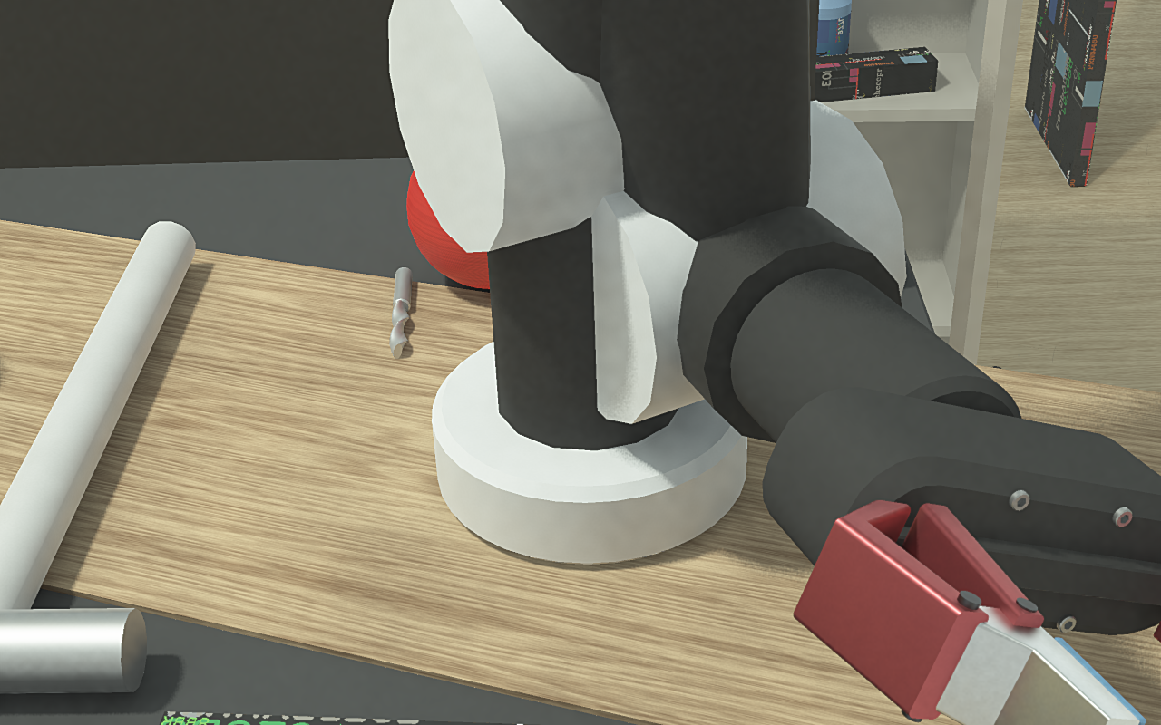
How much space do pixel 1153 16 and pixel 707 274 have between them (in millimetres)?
3374

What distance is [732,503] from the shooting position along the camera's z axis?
57.1 centimetres

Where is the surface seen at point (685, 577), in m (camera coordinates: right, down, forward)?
(0.037, 0.076, 0.545)

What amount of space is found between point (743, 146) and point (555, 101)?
5.8 cm

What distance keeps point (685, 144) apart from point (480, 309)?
25.7 cm

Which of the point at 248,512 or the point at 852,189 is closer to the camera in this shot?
the point at 852,189

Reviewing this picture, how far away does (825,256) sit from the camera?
18.46 inches

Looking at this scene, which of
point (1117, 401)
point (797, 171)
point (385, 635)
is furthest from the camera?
point (1117, 401)

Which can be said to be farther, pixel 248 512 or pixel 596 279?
pixel 248 512

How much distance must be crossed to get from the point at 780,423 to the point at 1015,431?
2.81 inches

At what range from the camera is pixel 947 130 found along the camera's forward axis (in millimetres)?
1916

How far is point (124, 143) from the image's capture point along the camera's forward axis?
1.157m

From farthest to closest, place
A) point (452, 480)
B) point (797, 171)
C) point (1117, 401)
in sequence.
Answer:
point (1117, 401)
point (452, 480)
point (797, 171)

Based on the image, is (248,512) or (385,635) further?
(248,512)

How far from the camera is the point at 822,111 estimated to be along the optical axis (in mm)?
533

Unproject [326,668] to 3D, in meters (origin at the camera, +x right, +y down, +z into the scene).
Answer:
(-0.085, 0.102, 0.517)

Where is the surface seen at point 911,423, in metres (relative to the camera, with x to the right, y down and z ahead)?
(0.080, 0.015, 0.374)

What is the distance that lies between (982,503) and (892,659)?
0.210 feet

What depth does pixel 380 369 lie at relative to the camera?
0.664 metres

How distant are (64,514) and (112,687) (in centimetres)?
9.0

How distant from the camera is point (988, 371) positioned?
2.128 ft

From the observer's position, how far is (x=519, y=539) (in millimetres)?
549

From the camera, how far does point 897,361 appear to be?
0.417 m
